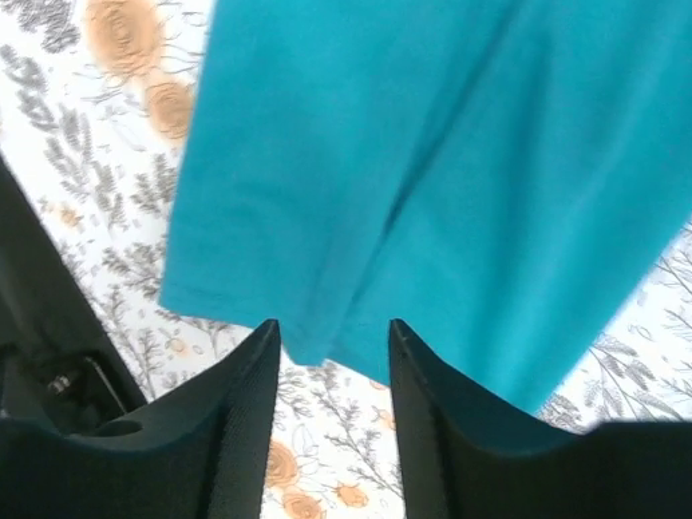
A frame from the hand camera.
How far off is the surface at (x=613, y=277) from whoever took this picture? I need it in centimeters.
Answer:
23.1 centimeters
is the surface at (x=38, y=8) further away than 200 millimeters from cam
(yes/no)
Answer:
yes
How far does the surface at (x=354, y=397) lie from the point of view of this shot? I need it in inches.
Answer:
11.7 inches
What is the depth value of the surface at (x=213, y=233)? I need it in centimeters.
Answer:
26.7 centimeters
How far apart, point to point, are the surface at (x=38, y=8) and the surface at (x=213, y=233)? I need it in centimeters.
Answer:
13.7 centimeters
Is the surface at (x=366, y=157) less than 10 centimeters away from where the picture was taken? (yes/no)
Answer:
no
